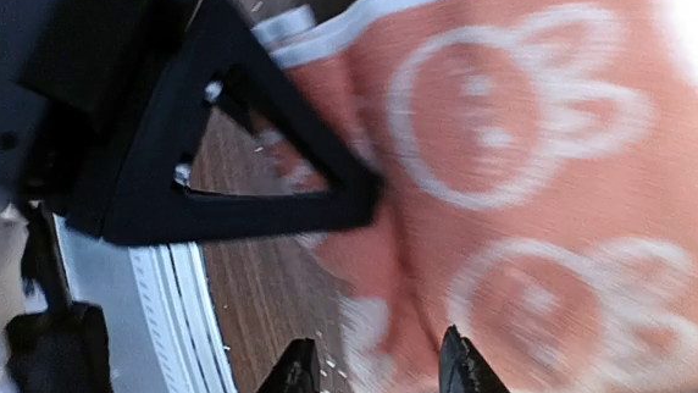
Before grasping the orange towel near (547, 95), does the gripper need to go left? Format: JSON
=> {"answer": false}
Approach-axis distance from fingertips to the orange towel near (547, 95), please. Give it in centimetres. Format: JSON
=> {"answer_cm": 3.0}
